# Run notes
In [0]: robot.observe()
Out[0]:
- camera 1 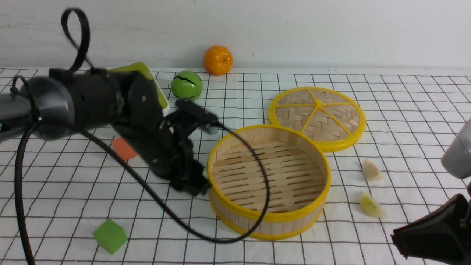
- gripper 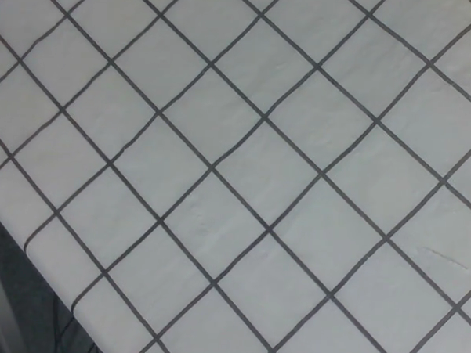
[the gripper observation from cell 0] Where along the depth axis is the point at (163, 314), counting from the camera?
Looks like 14.9 inches.
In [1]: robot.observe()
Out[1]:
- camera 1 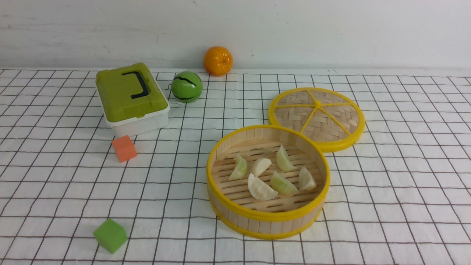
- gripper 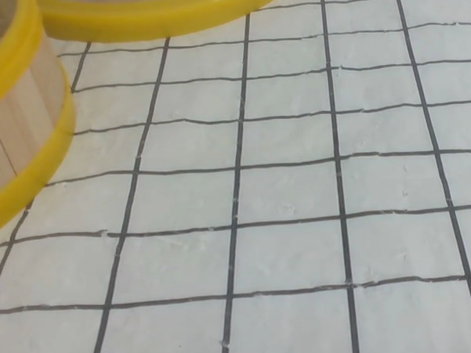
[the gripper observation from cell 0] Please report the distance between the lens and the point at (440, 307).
I'd say 12.9 inches.
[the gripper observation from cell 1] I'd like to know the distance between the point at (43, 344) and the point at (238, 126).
Best guess: 5.8 inches.
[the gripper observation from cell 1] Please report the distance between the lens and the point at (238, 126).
The camera is 14.7 inches from the point at (238, 126).
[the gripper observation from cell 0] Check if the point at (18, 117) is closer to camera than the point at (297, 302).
No.
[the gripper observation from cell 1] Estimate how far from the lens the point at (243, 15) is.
Depth: 18.3 inches.
